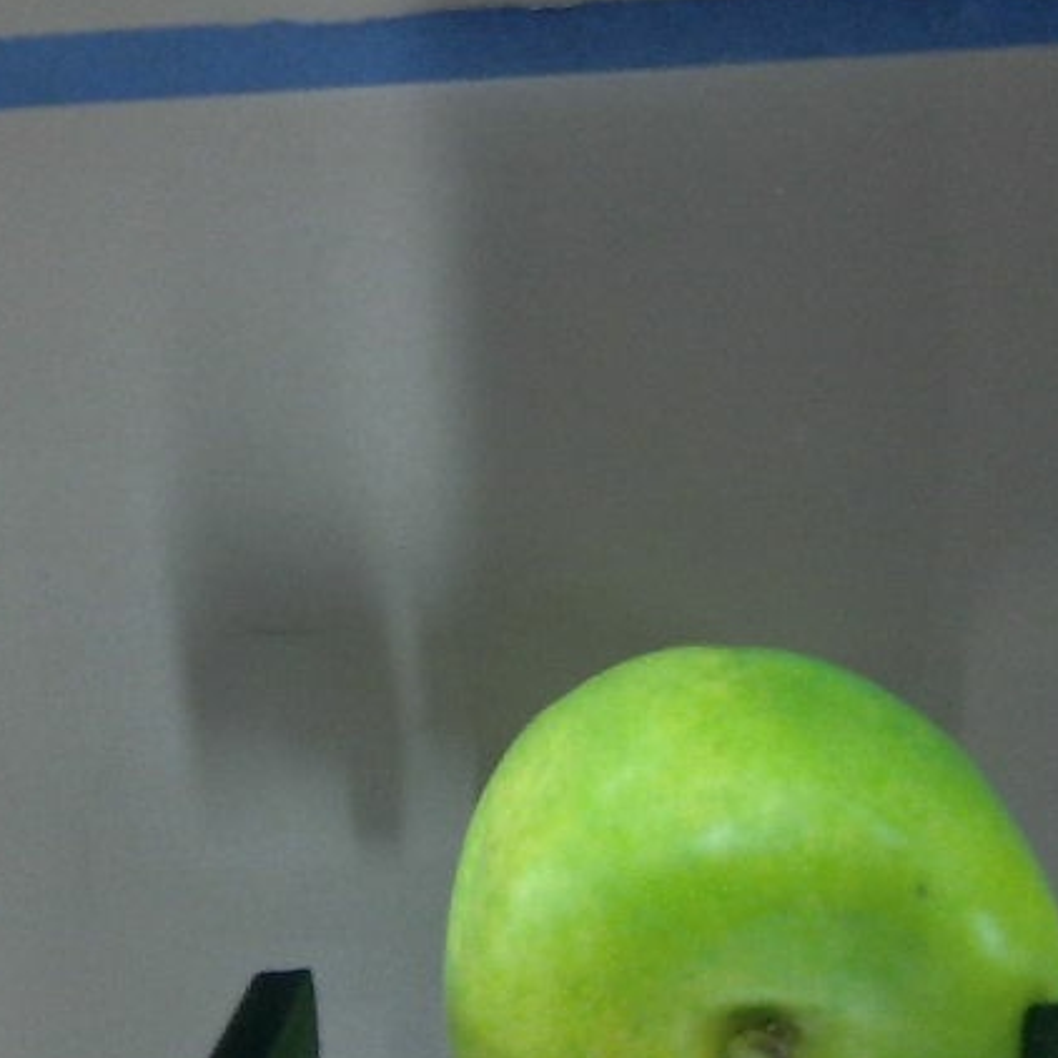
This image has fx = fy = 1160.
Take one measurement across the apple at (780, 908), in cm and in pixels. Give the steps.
Real size ~ 7.7 cm
Opposite edges: (452, 908), (1056, 908)
Size in pixels = 1056 - 452 = 604 px
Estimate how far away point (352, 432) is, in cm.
17.7
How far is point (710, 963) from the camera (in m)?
0.128
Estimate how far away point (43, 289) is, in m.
0.172
